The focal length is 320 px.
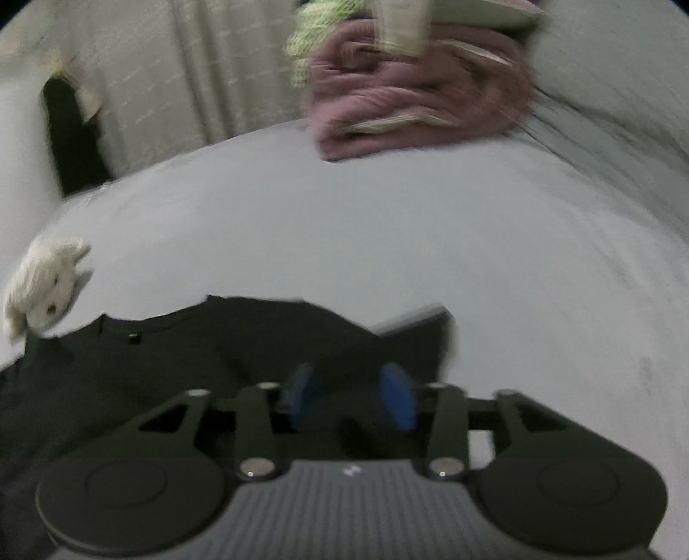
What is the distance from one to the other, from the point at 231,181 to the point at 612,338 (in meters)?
0.67

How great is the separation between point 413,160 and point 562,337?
16.45 inches

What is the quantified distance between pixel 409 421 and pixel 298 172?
0.55 m

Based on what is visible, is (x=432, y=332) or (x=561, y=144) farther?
(x=561, y=144)

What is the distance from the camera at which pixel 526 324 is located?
0.21m

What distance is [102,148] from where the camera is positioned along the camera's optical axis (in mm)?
1801

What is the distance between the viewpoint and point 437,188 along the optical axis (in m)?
0.41

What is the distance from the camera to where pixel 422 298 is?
0.828 ft

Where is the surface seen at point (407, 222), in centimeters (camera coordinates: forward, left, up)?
(34.8, -6.1, 8.3)

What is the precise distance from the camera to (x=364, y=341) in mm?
226

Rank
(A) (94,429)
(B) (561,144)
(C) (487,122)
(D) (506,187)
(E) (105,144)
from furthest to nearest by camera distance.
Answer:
(E) (105,144) → (C) (487,122) → (B) (561,144) → (D) (506,187) → (A) (94,429)

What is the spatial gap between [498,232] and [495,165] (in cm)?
22.0

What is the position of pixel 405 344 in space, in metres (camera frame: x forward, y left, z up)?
(0.219, -0.037, -0.034)

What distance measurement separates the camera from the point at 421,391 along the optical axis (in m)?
0.10

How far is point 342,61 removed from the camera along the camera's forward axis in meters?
0.56

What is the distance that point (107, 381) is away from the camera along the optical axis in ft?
0.73

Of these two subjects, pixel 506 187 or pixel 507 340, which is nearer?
pixel 507 340

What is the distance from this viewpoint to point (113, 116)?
1678 mm

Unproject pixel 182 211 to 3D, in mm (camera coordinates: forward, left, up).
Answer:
(521, 320, 158)

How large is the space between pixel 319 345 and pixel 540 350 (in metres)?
0.16

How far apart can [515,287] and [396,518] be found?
240 millimetres

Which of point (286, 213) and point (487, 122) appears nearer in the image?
point (286, 213)

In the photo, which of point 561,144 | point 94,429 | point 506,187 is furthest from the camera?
point 561,144
